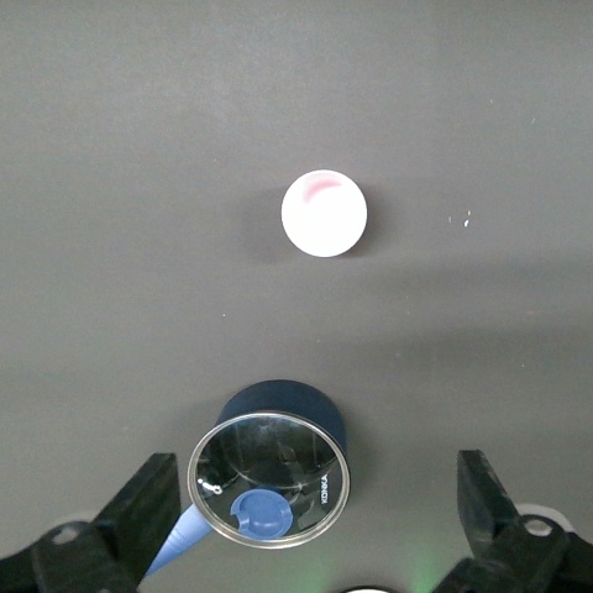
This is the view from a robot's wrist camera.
Prompt: Ranked by vertical place in the image, with rank 1 nearest the top edge, which of the cup or the saucepan has the lower-numbered rank?
Response: the cup

Prompt: After giving the photo a quarter turn to the left, is the gripper above or below the saucepan?
Response: above

